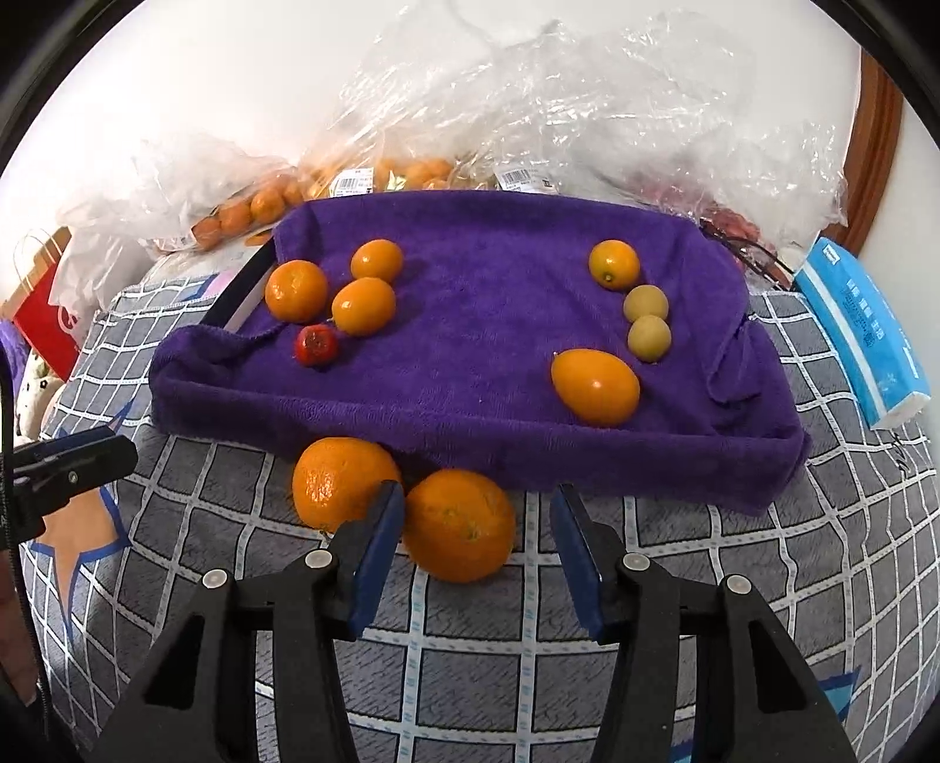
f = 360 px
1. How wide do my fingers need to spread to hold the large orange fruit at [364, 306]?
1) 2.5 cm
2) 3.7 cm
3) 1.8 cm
2)
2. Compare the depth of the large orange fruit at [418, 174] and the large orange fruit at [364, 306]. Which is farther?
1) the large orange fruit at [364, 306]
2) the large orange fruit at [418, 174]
2)
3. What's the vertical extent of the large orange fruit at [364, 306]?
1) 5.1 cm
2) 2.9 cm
2)
